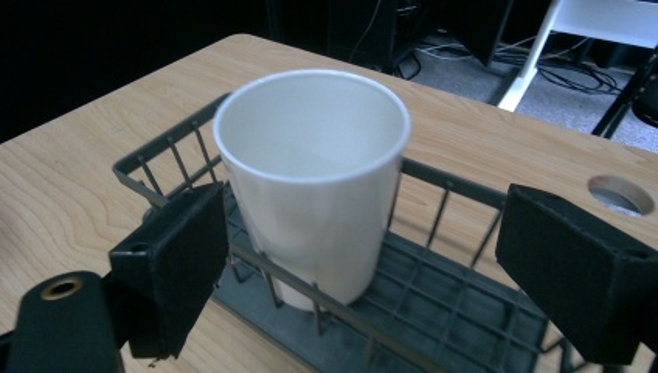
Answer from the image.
What's the range from the camera to the cup at (318, 179)?

0.102 m

What's the distance between the spot at (117, 163) and the basket at (466, 310)?

0.204 m

Check: the basket at (466, 310) nearer than 0.4 m to camera? (Y/N)

Y

Who's farther from the camera here, the spot at (494, 62) or the spot at (604, 252)?

the spot at (494, 62)

How far off is the spot at (570, 118) from whoever took this picture?

1.343 m

